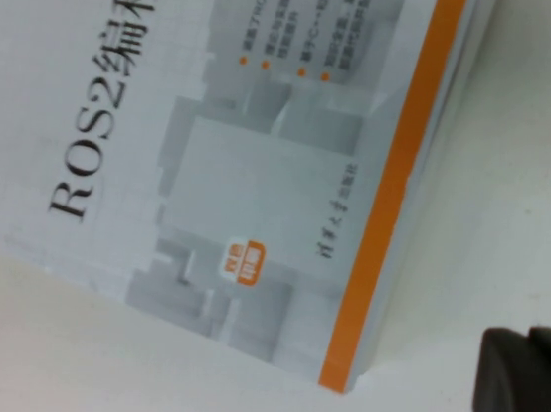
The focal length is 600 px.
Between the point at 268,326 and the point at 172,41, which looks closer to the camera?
the point at 268,326

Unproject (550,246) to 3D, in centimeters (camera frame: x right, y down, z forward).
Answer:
(9.3, 1.4, 20.4)

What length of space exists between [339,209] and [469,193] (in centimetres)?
6.1

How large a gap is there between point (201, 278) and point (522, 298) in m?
0.109

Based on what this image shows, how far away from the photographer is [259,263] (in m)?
0.188

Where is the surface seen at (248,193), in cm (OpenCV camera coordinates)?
(-0.9, -0.4, 19.3)

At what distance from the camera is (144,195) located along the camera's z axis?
206mm

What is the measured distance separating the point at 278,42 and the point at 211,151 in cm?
4.2

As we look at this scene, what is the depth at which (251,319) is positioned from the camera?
187 millimetres

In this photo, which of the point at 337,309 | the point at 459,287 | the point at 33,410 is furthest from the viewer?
the point at 33,410

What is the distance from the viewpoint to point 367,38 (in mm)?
187

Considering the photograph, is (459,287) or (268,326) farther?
(459,287)

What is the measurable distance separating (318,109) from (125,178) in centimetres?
7.2

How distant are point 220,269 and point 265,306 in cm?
1.9

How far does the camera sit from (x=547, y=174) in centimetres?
20.9

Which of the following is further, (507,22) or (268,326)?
(507,22)

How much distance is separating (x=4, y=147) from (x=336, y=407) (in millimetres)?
159

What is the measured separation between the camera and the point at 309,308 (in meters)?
0.181

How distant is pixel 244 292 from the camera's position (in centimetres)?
18.9

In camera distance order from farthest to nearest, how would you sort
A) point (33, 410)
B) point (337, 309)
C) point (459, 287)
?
point (33, 410), point (459, 287), point (337, 309)

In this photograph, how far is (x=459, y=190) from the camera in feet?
0.714

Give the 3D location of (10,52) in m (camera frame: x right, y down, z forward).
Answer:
(-0.104, -0.061, 0.239)

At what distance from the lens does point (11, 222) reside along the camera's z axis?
226 millimetres
